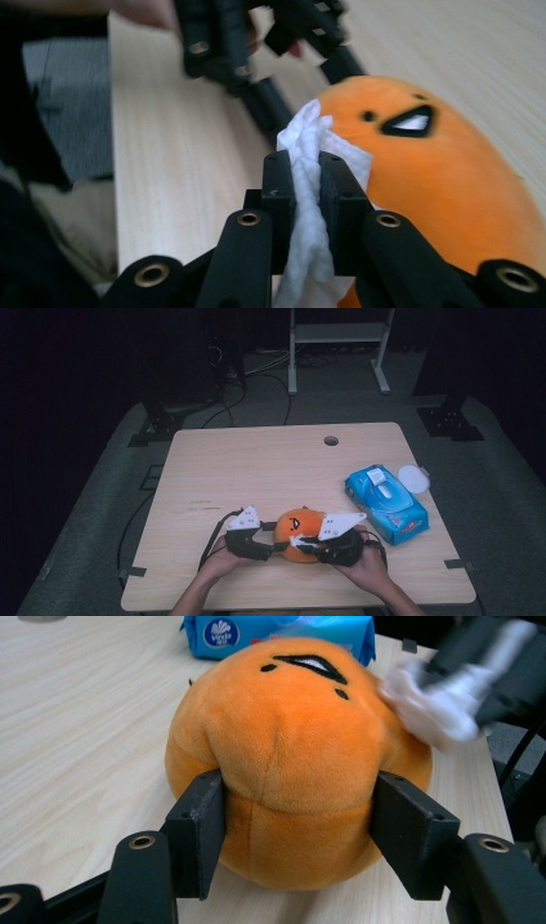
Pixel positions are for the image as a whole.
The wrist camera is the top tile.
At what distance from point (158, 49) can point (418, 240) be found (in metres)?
0.31

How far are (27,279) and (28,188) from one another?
0.448 ft

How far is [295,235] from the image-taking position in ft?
0.25

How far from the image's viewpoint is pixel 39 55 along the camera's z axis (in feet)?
4.42

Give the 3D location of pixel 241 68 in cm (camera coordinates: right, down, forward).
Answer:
(-1.5, -3.9, 13.0)

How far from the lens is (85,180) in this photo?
30.9cm

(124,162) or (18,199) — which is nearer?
(124,162)

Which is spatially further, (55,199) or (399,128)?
(55,199)

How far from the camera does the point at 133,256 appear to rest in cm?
17.6

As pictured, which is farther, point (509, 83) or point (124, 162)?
point (509, 83)

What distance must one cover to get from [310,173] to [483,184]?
7.0 cm

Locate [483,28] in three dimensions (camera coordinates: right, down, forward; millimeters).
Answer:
(262, -155, 349)

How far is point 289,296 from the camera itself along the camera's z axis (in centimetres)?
7.2

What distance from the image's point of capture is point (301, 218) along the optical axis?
0.08 metres

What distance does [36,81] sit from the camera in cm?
124.5

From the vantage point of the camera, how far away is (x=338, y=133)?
0.11 meters

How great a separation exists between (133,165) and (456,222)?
20.6 centimetres

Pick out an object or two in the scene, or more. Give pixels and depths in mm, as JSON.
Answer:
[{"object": "white tissue", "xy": [310, 158], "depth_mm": 98}, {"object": "toy", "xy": [440, 186], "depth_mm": 102}]
